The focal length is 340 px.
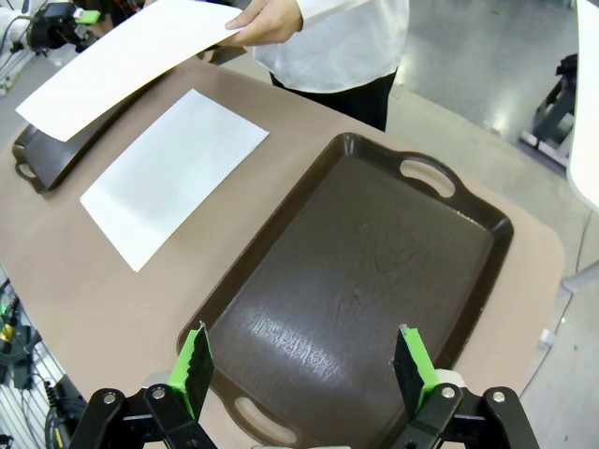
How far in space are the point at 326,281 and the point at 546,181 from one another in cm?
169.2

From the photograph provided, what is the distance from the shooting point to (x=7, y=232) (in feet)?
1.698

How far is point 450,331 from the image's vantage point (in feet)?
1.229

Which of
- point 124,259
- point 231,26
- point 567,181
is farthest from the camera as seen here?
point 567,181

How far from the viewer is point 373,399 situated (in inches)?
13.88

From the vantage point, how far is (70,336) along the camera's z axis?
420mm

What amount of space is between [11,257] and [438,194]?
2.538 ft

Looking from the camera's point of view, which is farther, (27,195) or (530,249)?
(27,195)

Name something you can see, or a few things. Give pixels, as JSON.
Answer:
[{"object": "held sheet", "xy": [132, 61]}]

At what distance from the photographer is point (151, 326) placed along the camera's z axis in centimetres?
41.8

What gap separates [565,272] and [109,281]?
176.0 cm

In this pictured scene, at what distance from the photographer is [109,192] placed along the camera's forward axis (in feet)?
1.695

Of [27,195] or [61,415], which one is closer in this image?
[61,415]

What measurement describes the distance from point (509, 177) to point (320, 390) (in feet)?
5.270

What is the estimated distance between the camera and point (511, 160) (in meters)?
1.525

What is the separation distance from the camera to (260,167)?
1.643 ft

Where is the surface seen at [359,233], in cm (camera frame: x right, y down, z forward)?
(7.7, 0.0, 43.7)

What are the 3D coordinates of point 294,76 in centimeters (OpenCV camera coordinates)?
(-1.4, -33.9, 67.6)
